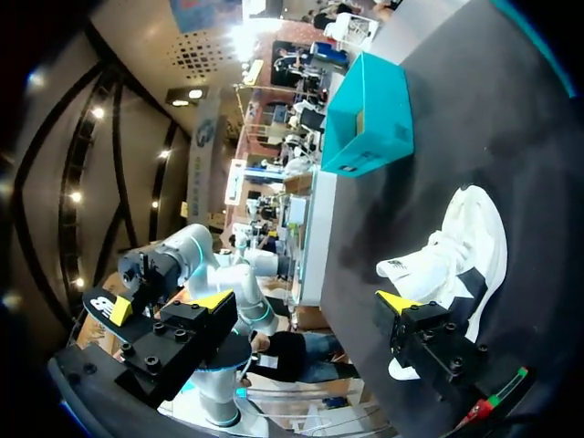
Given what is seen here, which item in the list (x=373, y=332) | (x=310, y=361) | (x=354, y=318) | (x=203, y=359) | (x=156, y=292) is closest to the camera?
(x=203, y=359)

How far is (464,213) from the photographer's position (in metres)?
0.19

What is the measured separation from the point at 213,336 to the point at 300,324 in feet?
6.62

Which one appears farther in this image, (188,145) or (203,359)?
(188,145)

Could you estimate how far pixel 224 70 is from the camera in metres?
3.99

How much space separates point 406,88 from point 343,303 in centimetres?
75.1

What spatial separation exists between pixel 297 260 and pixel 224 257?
852 mm

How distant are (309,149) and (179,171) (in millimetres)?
5373

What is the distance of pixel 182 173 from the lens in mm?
6166

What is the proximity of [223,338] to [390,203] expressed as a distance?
492 mm

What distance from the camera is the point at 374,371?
383 mm

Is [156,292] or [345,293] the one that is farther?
[345,293]

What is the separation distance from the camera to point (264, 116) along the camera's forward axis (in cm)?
564.9

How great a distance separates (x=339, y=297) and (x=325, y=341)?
2.385ft

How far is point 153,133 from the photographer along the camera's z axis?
4.35 meters

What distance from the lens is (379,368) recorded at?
0.37 meters

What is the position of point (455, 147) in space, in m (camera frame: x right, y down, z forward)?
(0.277, -0.142, 0.251)

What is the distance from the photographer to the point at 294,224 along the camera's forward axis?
1.75 m

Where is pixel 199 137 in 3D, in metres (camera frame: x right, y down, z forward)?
(-3.770, -3.110, 5.594)

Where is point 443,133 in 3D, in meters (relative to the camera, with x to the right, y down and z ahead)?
(0.276, -0.182, 0.280)

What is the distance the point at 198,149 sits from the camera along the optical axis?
18.918 feet

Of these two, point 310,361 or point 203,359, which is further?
point 310,361

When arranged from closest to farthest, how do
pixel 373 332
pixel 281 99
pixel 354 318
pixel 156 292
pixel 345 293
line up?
pixel 156 292 < pixel 373 332 < pixel 354 318 < pixel 345 293 < pixel 281 99
